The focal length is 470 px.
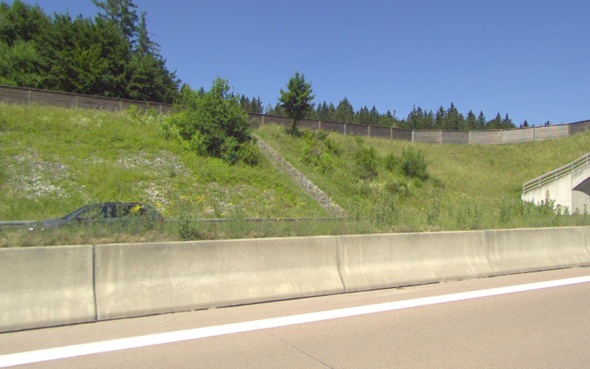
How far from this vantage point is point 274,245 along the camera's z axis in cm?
669

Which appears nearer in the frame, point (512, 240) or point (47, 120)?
point (512, 240)

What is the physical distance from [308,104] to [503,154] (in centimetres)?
2807

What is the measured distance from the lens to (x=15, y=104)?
37.8 meters

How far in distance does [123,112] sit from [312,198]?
1913 centimetres

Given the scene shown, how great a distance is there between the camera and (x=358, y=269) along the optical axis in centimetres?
740

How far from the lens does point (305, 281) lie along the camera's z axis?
6755 mm

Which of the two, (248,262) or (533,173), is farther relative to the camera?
(533,173)

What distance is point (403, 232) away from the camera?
8075 mm

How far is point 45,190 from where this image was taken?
27.5m

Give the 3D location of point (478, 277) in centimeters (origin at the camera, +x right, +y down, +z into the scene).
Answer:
(318, 157, 833)

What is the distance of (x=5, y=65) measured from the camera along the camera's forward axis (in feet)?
169

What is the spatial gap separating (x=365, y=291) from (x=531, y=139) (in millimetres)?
63935

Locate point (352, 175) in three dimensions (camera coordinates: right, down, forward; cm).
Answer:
(503, -77, 4180)

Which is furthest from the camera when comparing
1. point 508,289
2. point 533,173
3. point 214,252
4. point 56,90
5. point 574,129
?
point 574,129

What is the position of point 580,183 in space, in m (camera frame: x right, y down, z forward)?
(30.73, -0.07, 52.06)

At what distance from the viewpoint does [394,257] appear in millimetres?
7905

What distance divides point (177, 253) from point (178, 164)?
31.6m

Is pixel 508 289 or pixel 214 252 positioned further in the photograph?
pixel 508 289

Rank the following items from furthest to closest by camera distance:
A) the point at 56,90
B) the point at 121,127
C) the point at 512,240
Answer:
the point at 56,90, the point at 121,127, the point at 512,240

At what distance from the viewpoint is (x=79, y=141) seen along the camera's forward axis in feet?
114

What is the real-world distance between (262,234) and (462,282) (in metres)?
3.52

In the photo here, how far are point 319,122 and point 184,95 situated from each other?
2052 cm
